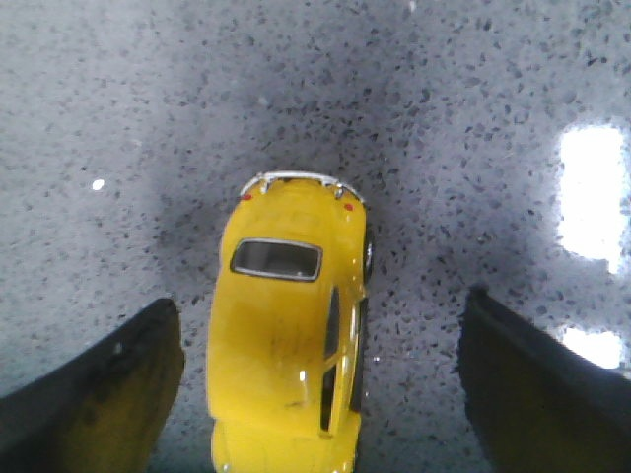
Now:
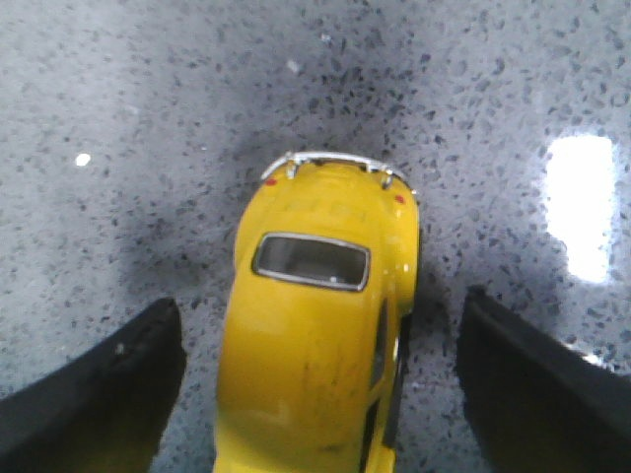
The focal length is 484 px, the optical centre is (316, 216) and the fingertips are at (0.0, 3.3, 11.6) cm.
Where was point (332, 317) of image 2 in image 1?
[292, 302]
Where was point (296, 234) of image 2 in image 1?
[265, 238]
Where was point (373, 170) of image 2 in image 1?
[326, 185]
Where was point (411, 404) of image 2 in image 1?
[373, 375]
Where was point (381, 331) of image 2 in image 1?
[333, 312]
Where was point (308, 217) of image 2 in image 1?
[274, 225]
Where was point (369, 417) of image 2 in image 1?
[325, 380]
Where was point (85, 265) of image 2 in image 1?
[103, 272]
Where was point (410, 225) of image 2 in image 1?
[358, 227]
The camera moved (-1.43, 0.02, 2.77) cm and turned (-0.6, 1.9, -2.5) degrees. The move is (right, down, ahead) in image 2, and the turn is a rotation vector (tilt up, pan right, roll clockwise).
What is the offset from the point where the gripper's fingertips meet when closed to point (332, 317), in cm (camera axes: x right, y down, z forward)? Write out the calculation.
Same point in image 1: (292, 302)
Lens distortion: small
Corrected for the turn = (292, 302) rotated by (0.6, -1.9, 2.5) degrees = (272, 295)
Disparity in x = 272 - 332 = -60 px
Pixels from centre = 272 - 316 = -44 px
Depth = (focal length * move right - pixels from centre * move ahead) / disparity = (484 * (-1.43) - (-44) * 2.77) / (-60) = (-692.12 - (-121.88)) / (-60) = -570.24 / (-60) = 9.5 cm
Right of the camera = (x - centre x) * depth / focal length = (332 - 316) * 9.5 / 484 = 0.3 cm
Down from the camera = (y - centre y) * depth / focal length = (317 - 216) * 9.5 / 484 = 2.0 cm
From the fingertips = (right, down, depth) - fingertips = (0.3, 2.0, 9.5) - (0.0, 3.3, 11.6) = (0.3, -1.3, -2.1) cm
Would closing now pinch that exact spot? no
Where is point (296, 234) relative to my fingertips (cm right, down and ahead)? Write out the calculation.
Same point in image 1: (265, 238)
Lens distortion: small
Corrected for the turn = (265, 238) rotated by (0.6, -1.9, 2.5) degrees = (248, 230)
Disparity in x = 248 - 296 = -48 px
Pixels from centre = 248 - 316 = -68 px
Depth = (focal length * move right - pixels from centre * move ahead) / disparity = (484 * (-1.43) - (-68) * 2.77) / (-48) = (-692.12 - (-188.36)) / (-48) = -503.76 / (-48) = 10.5 cm
Right of the camera = (x - centre x) * depth / focal length = (296 - 316) * 10.5 / 484 = -0.4 cm
Down from the camera = (y - centre y) * depth / focal length = (234 - 216) * 10.5 / 484 = 0.4 cm
From the fingertips = (right, down, depth) - fingertips = (-0.4, 0.4, 10.5) - (0.0, 3.3, 11.6) = (-0.4, -2.9, -1.1) cm
Would closing now pinch that exact spot? no
